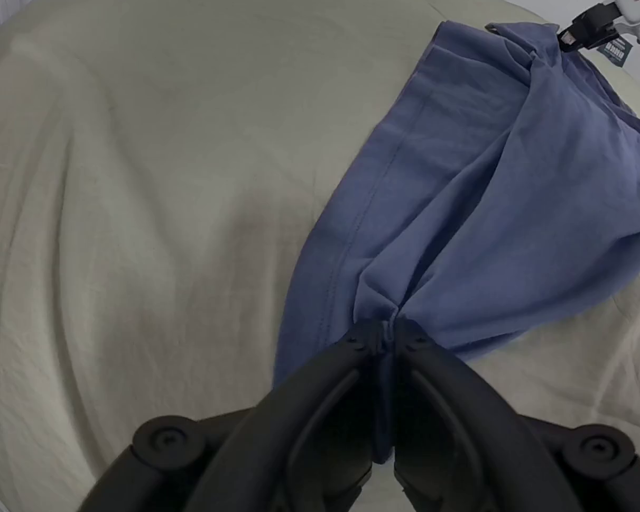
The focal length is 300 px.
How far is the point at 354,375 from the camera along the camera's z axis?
0.08 m

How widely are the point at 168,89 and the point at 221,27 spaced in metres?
0.10

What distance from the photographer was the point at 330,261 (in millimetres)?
132

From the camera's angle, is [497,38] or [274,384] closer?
[274,384]

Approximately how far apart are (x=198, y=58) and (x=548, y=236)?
27.7cm

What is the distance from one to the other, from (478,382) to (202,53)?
265 mm

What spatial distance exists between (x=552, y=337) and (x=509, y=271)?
0.149 feet

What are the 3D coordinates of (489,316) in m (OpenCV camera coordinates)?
(0.078, 0.031, 0.125)

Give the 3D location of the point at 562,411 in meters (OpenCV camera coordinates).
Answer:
(0.112, 0.087, 0.105)

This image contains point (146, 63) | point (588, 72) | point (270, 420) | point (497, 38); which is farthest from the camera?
point (588, 72)

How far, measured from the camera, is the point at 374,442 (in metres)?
0.10

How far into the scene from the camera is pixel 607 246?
13.6 centimetres

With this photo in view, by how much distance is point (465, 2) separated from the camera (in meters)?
0.39

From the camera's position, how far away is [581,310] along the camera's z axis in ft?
0.42

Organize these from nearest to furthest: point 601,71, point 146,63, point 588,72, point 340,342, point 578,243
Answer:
point 340,342
point 578,243
point 146,63
point 588,72
point 601,71

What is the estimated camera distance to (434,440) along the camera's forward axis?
0.07 m

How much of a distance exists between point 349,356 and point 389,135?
0.445 ft

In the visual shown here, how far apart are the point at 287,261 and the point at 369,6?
346 mm

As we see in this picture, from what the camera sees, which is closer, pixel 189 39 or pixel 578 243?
pixel 578 243

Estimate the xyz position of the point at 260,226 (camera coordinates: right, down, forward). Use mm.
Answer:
(-28, -13, 138)

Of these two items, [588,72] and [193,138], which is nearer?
[193,138]

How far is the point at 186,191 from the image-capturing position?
0.14 meters

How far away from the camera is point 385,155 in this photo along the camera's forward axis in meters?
0.16
